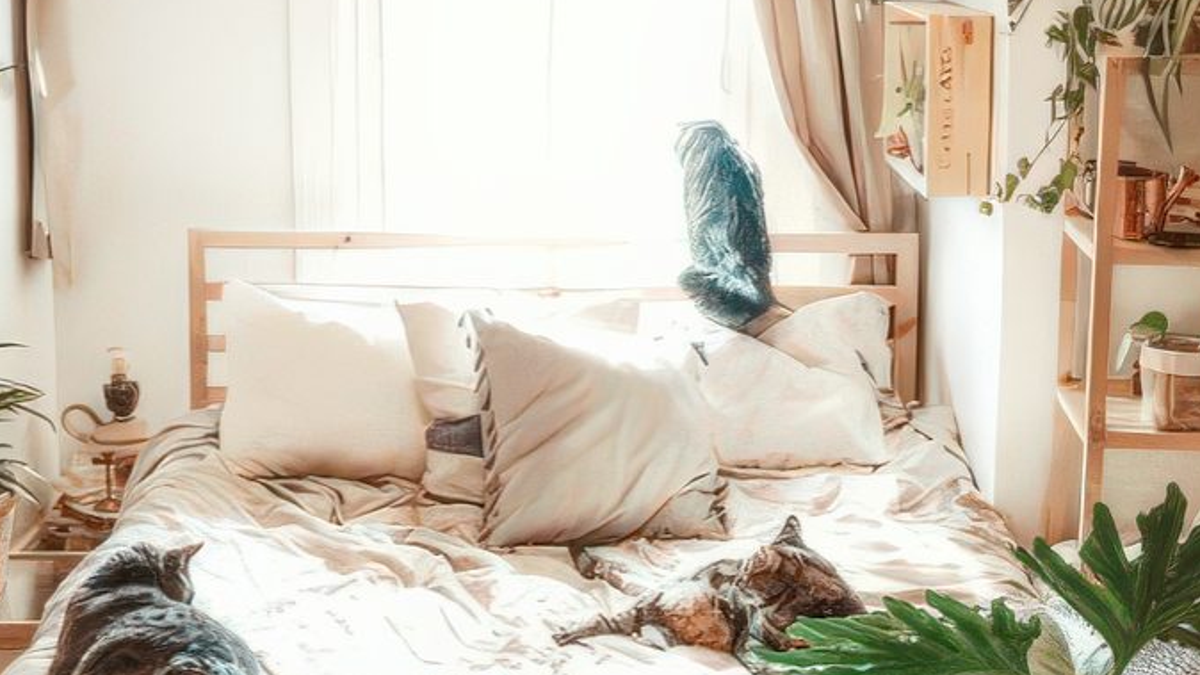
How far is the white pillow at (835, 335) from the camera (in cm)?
466.4
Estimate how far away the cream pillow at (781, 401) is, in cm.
450.0
